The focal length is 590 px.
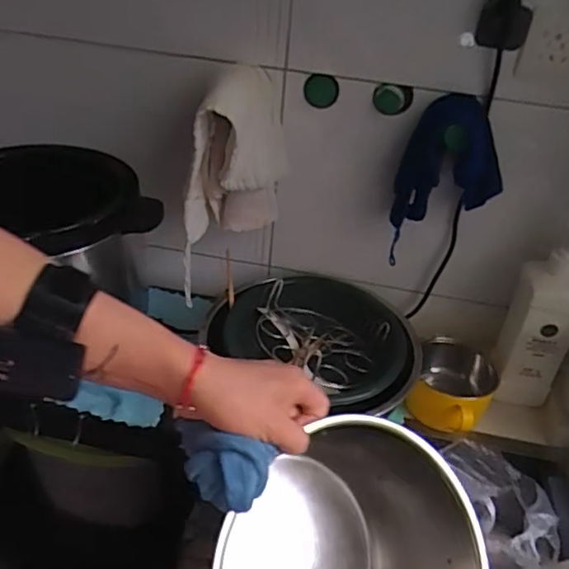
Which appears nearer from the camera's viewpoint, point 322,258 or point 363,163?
point 363,163

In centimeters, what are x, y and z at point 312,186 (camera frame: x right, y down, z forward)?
(3.9, -13.7, 82.6)

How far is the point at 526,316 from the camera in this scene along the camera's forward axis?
2.547ft

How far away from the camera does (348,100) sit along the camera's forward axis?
75.3 centimetres

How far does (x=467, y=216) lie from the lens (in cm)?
79.2

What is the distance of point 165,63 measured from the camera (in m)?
0.77

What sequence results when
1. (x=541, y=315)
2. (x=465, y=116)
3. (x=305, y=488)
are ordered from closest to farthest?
(x=305, y=488) < (x=465, y=116) < (x=541, y=315)

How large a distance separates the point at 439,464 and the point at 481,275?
43.8 centimetres

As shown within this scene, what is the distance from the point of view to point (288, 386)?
421mm

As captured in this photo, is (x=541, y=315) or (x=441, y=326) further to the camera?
(x=441, y=326)

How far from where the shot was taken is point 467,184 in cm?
75.3

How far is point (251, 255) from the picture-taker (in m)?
0.89

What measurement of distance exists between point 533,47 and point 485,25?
0.07 meters

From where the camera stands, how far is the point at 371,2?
0.98 metres

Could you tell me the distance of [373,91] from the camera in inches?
28.92

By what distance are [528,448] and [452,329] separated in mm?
196

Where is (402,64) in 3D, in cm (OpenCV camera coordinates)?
(24.0, -44.6, 120.0)

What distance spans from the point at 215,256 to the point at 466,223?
1.208 feet

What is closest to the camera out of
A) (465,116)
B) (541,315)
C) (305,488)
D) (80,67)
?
(305,488)

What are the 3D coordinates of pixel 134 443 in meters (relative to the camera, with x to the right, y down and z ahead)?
(-0.190, 0.202, 0.750)

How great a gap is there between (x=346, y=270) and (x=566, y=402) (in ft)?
1.15

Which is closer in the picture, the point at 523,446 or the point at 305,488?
the point at 305,488

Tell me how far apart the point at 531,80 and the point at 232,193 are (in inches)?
15.08
